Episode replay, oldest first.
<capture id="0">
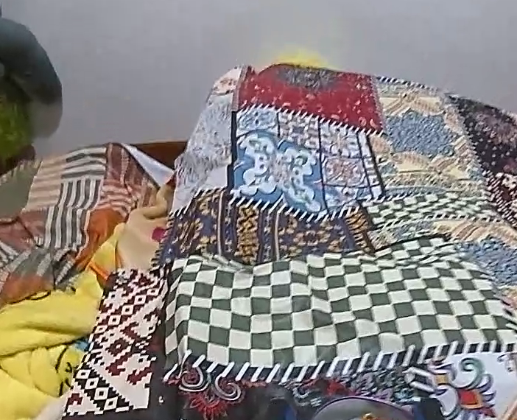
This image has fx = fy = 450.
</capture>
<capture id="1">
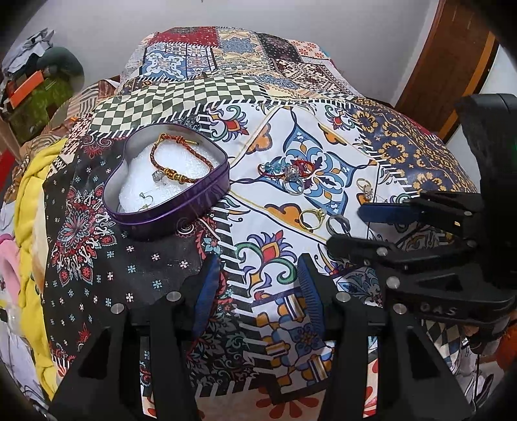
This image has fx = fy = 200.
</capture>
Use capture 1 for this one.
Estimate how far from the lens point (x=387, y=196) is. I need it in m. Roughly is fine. 0.18 m
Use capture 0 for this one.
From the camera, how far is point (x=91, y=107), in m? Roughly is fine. 1.60 m
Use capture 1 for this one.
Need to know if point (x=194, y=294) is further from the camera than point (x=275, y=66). No
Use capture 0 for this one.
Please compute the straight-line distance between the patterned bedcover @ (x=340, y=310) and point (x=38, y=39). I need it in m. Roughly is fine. 1.63 m
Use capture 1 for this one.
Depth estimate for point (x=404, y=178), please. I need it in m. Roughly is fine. 0.18 m
